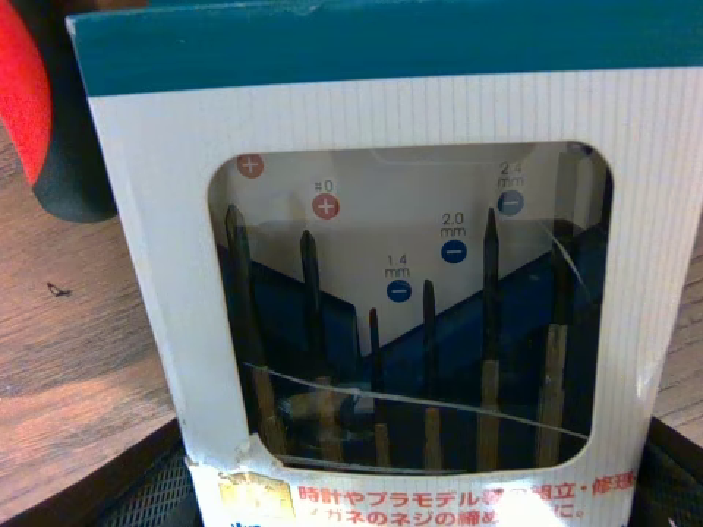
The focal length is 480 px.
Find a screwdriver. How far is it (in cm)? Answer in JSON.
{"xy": [486, 456], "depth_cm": 7.1}
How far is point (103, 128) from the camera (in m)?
0.057
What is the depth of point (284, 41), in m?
0.053
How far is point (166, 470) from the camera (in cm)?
6.8
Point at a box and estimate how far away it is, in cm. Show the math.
Pixel: (407, 170)
Edges: (135, 262), (687, 262)
Size in the image = 687 − 135 = 552 px
Physical size ≈ 7.2 cm
Depth = focal length × physical size ÷ size in the image = 480 × 7.2 ÷ 552 = 6.3 cm
